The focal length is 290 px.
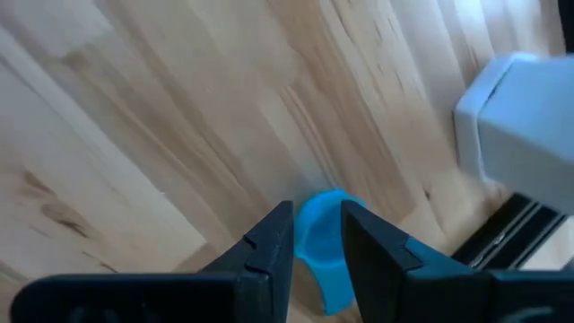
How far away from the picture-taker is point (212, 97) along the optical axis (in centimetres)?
19.8

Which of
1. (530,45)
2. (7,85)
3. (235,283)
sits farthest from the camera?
(530,45)

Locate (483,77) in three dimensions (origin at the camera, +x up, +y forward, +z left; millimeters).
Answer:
(81, 277, -181)

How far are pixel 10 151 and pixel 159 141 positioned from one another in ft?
0.252

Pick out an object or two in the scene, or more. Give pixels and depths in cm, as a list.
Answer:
- teal cup [320, 256]: 22.7 cm

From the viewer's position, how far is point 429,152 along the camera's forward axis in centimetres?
28.4

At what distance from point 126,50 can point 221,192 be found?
0.108m

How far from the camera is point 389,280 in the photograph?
0.066 meters

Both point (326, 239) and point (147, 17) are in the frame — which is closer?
point (147, 17)

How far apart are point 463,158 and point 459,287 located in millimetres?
288

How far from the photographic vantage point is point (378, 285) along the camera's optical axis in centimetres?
7.2

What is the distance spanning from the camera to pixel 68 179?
0.176 m

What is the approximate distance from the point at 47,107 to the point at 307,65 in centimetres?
16.5

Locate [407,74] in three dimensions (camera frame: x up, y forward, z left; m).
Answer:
(0.077, 0.255, -0.099)

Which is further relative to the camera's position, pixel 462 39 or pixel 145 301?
pixel 462 39

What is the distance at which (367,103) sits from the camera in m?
0.245

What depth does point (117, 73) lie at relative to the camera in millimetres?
174

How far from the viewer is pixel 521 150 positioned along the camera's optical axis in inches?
9.04
